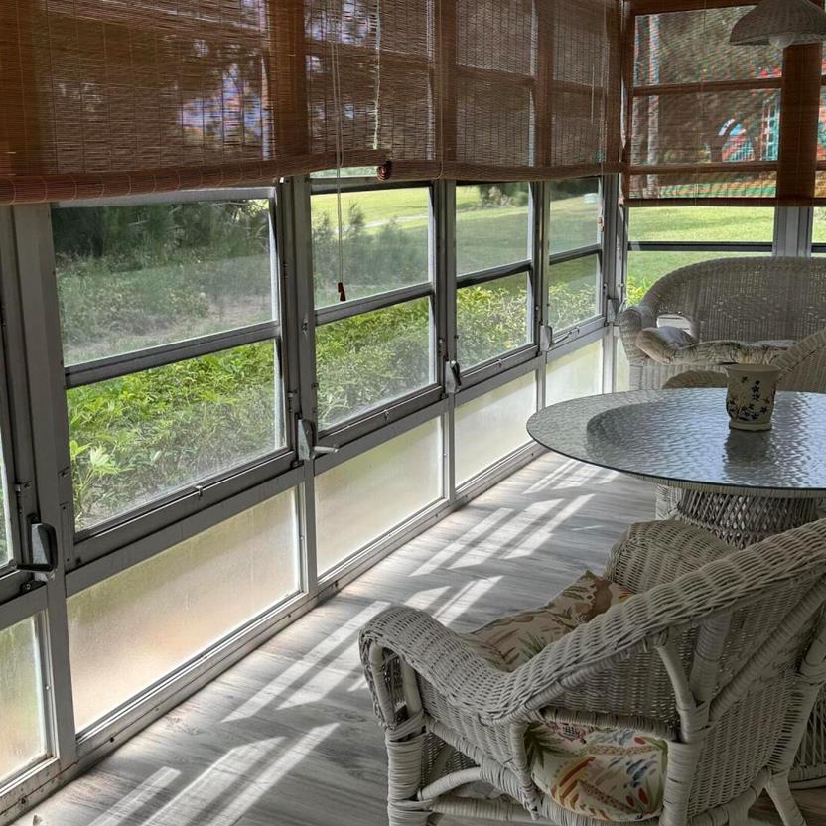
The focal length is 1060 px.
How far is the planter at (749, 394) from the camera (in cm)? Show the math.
Edges: (752, 365), (752, 432)
Physical size ≈ 14.5 cm
Apparent size = 432 − 365 = 67 px
Distance = focal length × physical size / apparent size = 1060 × 14.5 / 67 = 229.4 cm
